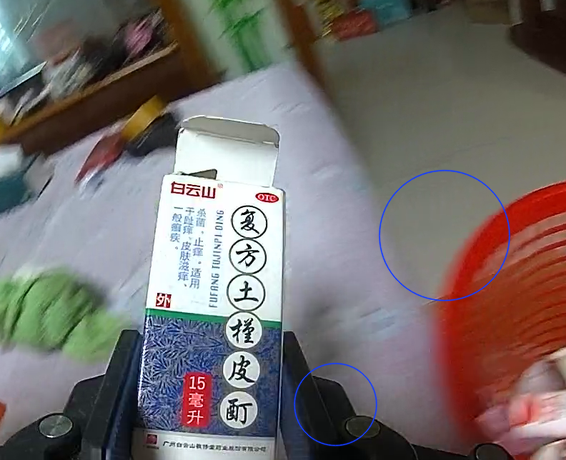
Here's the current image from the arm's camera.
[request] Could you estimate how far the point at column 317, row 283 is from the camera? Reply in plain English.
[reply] That's 287 mm.
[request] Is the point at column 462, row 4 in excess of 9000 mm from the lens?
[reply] No.
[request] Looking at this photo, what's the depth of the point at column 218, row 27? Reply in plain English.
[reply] 1060 mm from the camera.
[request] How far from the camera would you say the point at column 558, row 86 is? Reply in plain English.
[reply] 1937 mm from the camera.
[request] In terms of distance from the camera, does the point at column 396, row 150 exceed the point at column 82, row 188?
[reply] Yes.
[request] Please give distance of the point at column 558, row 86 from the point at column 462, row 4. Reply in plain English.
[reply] About 2103 mm, straight-line.
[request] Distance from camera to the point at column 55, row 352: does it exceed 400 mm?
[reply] No.
